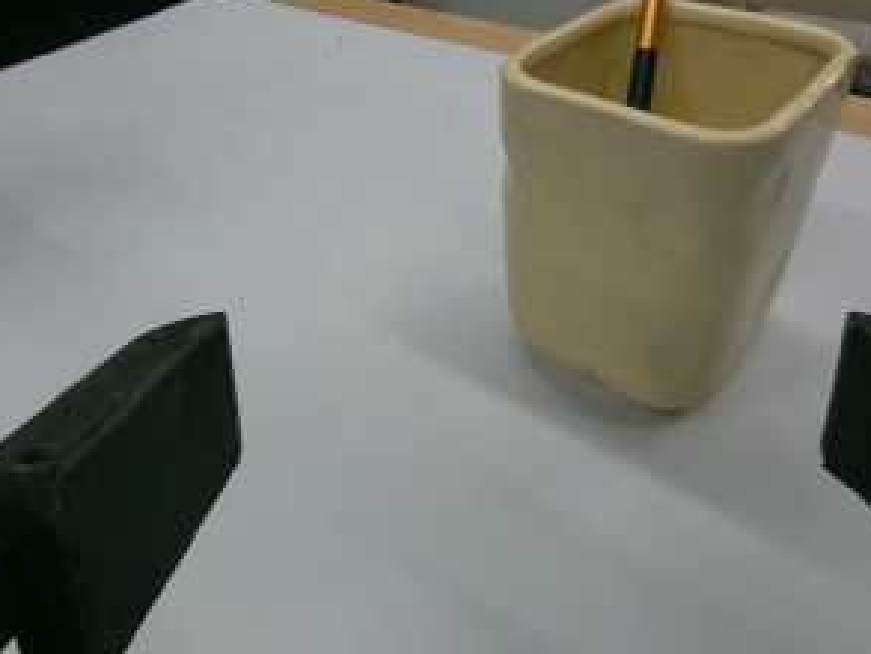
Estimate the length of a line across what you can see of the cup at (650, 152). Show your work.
True span: about 12.7 cm
Endpoints: (578, 370), (700, 3)
Span in the image = sqrt((700 - 578)^2 + (370 - 3)^2) = 387 px
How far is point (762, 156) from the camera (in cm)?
15.0
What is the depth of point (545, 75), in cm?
20.0
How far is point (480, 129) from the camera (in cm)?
37.8
